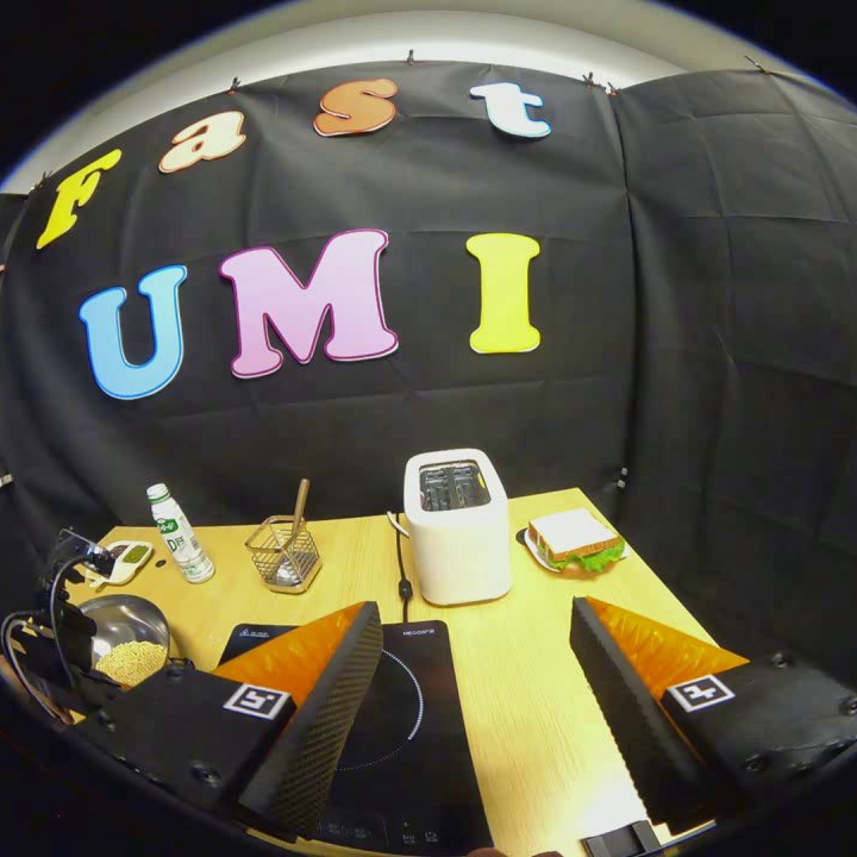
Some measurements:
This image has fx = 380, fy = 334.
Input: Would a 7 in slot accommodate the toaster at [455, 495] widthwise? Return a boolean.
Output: True
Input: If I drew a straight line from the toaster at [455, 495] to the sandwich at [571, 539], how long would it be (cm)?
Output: Approximately 18.4 cm
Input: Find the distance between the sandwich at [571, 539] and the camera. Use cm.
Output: Approximately 51.6 cm
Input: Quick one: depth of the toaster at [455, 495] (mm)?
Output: Approximately 493 mm
